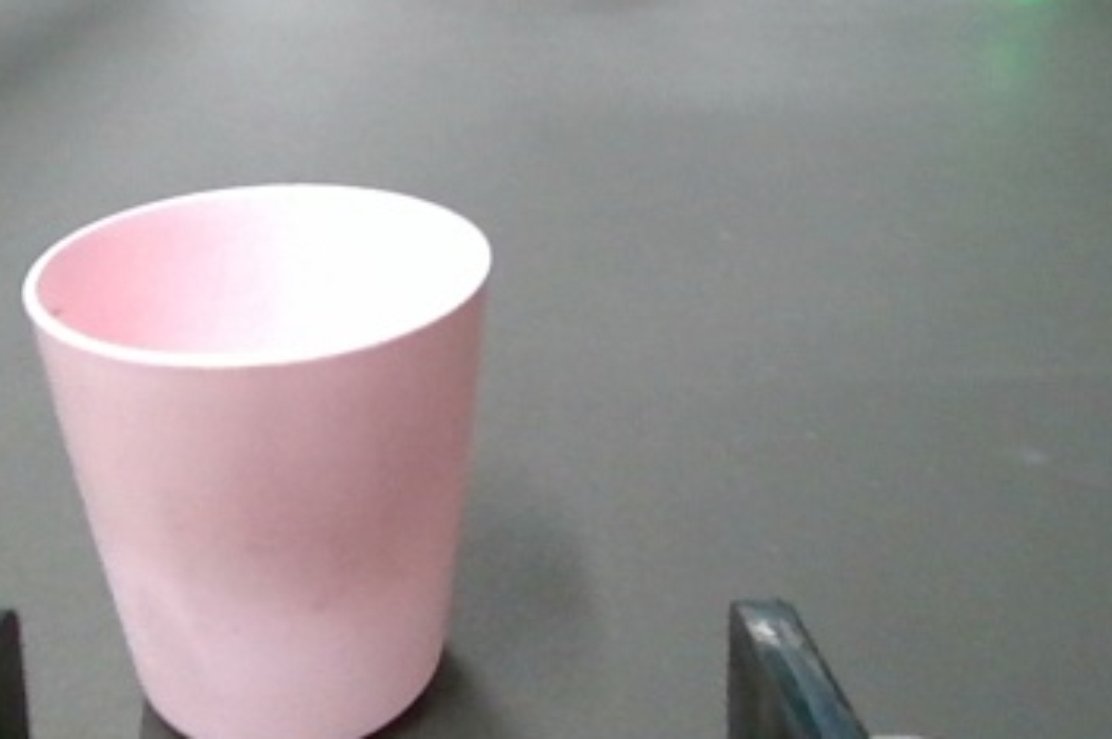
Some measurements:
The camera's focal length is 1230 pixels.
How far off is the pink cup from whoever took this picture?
18.0 cm
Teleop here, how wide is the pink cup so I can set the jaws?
6.4 cm
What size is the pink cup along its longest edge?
9.9 cm
